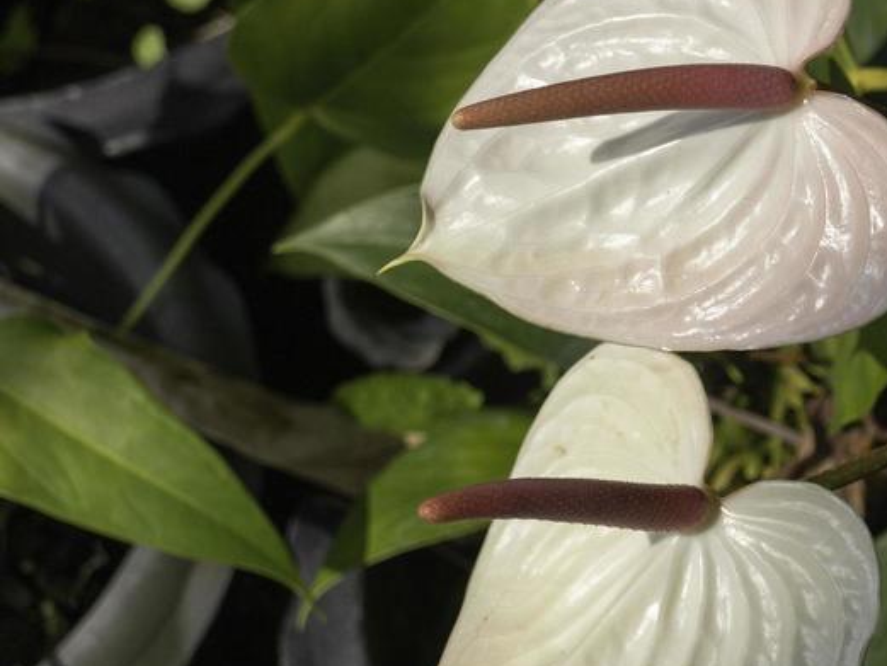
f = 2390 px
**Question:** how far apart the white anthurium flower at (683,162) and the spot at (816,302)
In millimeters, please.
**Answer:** 44

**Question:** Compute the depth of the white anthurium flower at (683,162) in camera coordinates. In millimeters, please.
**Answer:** 498

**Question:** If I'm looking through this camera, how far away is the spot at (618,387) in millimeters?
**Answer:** 517

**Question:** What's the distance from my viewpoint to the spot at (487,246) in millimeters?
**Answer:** 494

